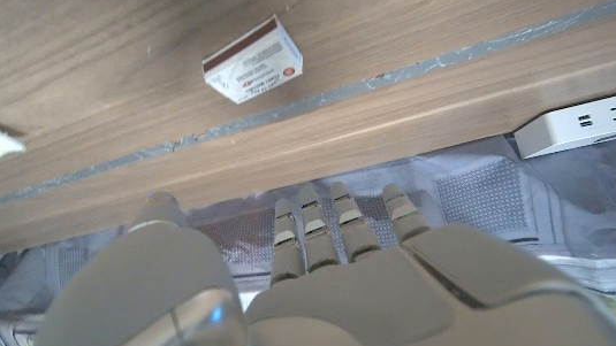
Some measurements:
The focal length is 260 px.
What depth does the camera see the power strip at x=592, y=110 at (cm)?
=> 34.4 cm
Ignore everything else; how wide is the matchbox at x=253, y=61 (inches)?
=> 1.5 in
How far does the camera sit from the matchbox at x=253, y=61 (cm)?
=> 15.4 cm
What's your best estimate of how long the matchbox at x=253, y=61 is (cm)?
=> 5.7 cm
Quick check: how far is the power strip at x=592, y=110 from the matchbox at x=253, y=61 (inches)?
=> 18.5 in
